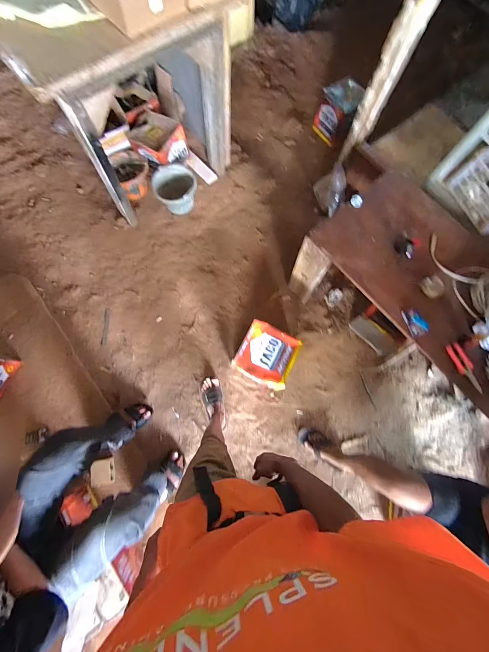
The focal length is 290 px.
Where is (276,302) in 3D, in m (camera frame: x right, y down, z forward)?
(0.183, -0.135, 1.661)

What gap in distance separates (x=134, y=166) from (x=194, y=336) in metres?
1.128

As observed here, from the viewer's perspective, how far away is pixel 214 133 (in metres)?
1.654

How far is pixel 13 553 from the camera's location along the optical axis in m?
0.825

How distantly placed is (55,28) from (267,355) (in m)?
1.485

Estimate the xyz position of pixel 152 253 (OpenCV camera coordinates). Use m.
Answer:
(-0.540, -0.426, 1.709)

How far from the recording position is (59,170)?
1883mm

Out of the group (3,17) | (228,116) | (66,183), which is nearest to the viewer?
(3,17)

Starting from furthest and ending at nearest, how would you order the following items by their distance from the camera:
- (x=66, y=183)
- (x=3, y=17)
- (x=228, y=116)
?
(x=66, y=183)
(x=228, y=116)
(x=3, y=17)

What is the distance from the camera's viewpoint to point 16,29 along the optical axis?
3.512 ft

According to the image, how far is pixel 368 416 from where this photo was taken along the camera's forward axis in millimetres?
1544

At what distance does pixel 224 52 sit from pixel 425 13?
0.789 meters

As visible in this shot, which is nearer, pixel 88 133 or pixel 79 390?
pixel 88 133

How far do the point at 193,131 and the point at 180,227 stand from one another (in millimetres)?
683

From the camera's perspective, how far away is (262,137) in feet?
6.934

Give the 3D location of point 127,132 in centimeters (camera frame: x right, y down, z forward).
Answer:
(-69.0, -113.7, 170.6)

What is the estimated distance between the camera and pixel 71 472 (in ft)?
2.940

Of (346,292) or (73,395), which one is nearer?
(73,395)

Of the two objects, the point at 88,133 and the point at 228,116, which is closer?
the point at 88,133

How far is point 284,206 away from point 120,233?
1040 mm

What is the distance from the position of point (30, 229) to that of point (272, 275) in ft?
4.997

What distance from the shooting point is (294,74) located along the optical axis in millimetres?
2197

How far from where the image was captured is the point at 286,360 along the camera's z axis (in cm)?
135.9
